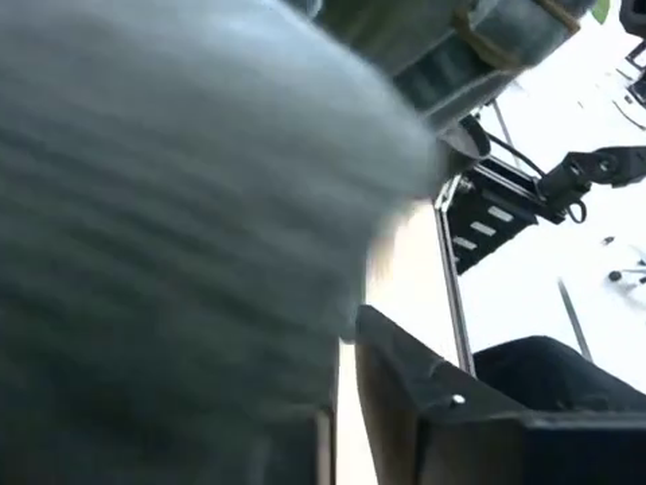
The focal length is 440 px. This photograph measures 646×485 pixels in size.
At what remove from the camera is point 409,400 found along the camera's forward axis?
6.4 cm

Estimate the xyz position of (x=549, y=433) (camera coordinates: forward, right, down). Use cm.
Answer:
(3.6, 1.9, 1.6)

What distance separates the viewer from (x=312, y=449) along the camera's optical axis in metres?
0.036

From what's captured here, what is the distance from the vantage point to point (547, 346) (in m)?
0.734

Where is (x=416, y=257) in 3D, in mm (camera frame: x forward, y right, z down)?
(509, 108, 18)

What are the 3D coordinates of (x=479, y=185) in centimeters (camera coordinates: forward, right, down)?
(65.5, 23.2, -8.5)

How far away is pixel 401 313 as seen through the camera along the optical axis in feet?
1.461

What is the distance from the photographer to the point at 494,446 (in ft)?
0.138

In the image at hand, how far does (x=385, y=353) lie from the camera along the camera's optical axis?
7.8 cm

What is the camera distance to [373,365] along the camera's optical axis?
82 millimetres

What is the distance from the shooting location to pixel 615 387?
2.409 feet

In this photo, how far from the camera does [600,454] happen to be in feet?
0.122
